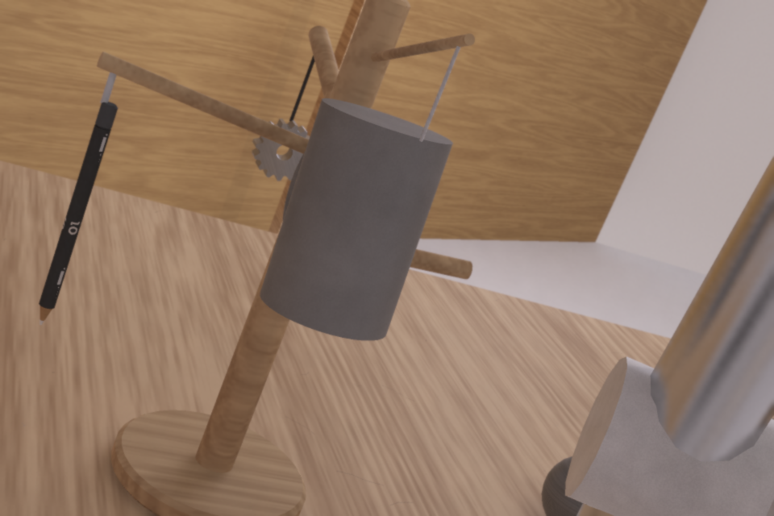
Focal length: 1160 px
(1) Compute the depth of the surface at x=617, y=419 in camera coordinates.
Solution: I'd estimate 20.9 in.
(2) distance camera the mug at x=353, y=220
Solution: Somewhere near 20.6 in.
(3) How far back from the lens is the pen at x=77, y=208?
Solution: Estimated at 23.1 in.
